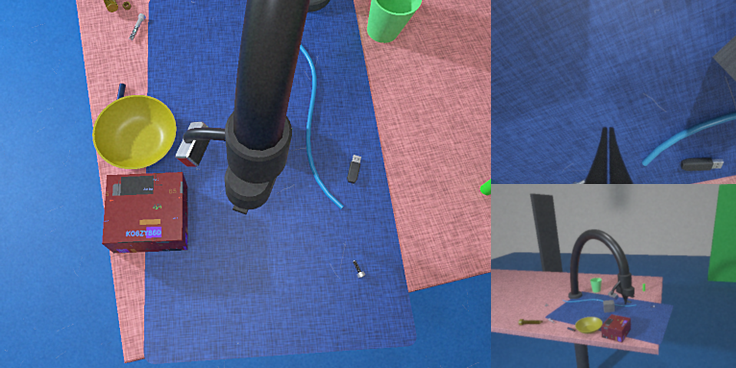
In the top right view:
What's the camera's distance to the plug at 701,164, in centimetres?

Somewhere near 21.2 cm.

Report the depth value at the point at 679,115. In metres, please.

0.181 m from the camera.

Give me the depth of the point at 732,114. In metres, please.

Roughly 0.174 m from the viewpoint.

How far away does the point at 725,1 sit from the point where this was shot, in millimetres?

It's roughly 124 mm from the lens.

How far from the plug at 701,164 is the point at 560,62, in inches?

I get 7.3 in.

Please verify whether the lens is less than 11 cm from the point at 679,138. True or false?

False

